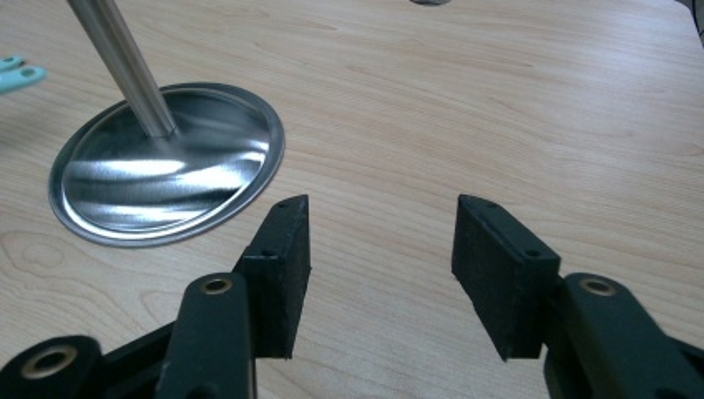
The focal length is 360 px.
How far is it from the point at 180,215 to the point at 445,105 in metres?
0.195

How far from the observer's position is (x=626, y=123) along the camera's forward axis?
0.254 meters

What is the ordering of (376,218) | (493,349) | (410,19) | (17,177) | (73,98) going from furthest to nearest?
(410,19) → (73,98) → (17,177) → (376,218) → (493,349)

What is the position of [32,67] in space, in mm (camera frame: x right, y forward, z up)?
(-268, 302, 111)

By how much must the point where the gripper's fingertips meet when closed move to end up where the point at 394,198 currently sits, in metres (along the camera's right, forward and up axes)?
(0.017, 0.102, 0.007)

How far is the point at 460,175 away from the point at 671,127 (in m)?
0.162

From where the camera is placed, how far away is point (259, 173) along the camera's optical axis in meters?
0.222

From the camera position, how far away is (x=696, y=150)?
237 millimetres

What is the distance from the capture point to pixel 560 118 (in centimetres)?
25.7

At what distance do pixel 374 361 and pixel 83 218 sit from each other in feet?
0.585

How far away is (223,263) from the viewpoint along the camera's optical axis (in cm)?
18.9

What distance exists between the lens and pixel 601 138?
24.5 cm

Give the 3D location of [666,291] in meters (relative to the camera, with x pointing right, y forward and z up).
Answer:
(0.156, 0.178, -0.046)

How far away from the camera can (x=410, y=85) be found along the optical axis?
28.1 centimetres

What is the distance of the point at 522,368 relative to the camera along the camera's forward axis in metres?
0.157

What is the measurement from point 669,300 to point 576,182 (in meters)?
0.077

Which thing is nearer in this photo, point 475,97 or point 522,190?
point 522,190

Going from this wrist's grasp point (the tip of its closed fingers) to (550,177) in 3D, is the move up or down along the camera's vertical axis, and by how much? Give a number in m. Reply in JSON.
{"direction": "up", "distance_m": 0.020}

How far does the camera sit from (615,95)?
273 mm

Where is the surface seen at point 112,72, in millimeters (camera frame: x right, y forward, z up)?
(-126, 188, 67)

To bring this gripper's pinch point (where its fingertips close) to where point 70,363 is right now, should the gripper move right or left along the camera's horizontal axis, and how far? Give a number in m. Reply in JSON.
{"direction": "left", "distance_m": 0.049}

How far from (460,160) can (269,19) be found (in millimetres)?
243

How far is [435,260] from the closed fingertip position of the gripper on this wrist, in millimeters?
88

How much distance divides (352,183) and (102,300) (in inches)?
5.68

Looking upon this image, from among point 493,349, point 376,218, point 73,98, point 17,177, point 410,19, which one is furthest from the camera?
point 410,19

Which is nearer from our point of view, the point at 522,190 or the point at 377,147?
the point at 522,190

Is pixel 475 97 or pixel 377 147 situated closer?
pixel 377 147
